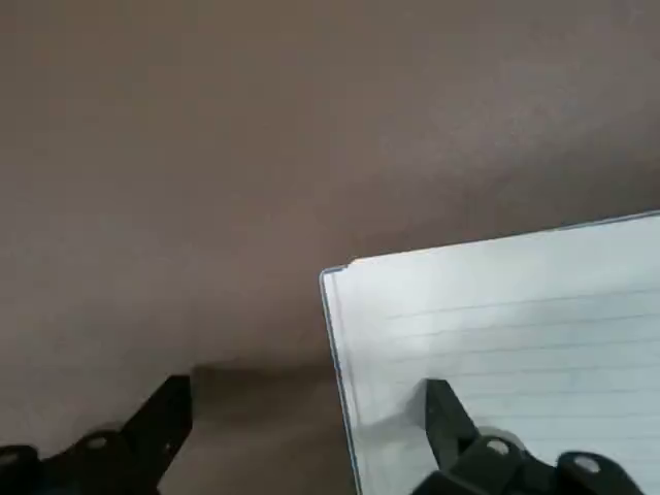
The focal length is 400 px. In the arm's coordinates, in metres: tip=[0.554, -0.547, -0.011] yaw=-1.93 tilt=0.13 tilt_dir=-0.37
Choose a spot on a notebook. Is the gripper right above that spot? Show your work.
Notebook: pixel (537, 324)
Spot straight below the gripper: (310, 382)
Error right in the image ≈ 0.080 m
Error up in the image ≈ 0.025 m
Image right, in the arm's axes = (cos(yaw), sin(yaw)) = (cos(-1.93), sin(-1.93)) = (-0.352, -0.936)
Image up, in the arm's axes = (-sin(yaw), cos(yaw)) = (0.936, -0.352)
Move = error right · image right + error up · image up = 0.080 · (-0.352, -0.936) + 0.025 · (0.936, -0.352) = (-0.005, -0.084) m
Goal = tip + move = (0.554, -0.547) + (-0.005, -0.084) = (0.549, -0.631) m
Distance to move = √((-0.005)² + (-0.084)²) = 0.084 m
Lined up (within 0.02 m)? 0.084 ≥ 0.02, so no
